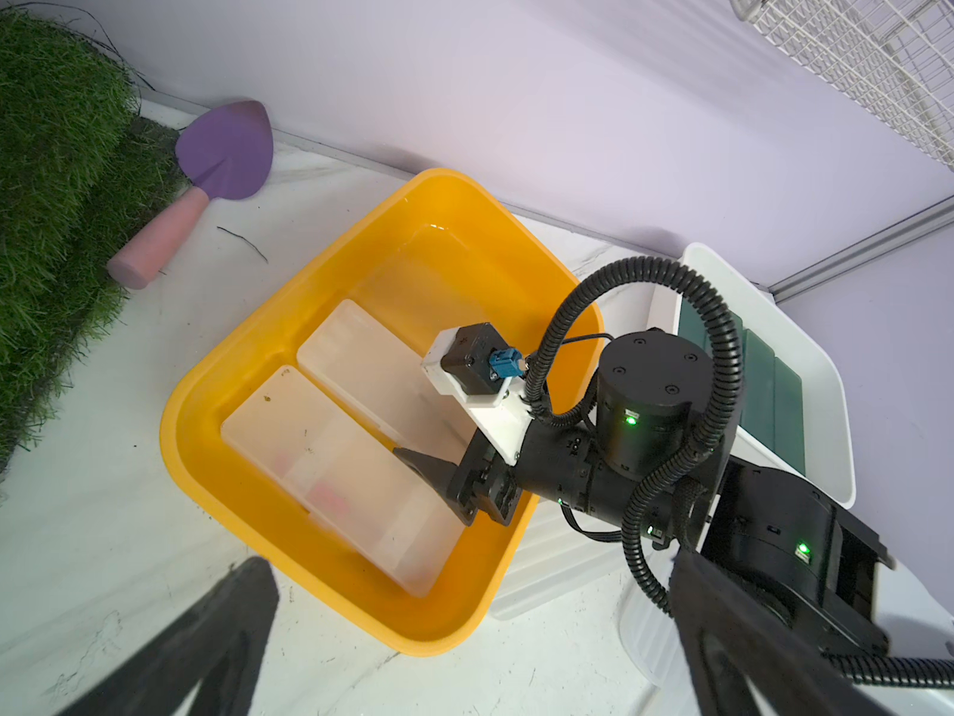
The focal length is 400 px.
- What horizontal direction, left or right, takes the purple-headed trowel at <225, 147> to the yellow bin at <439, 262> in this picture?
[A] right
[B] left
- [A]
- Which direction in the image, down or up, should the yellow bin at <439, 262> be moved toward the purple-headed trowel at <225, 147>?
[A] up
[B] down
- [A]
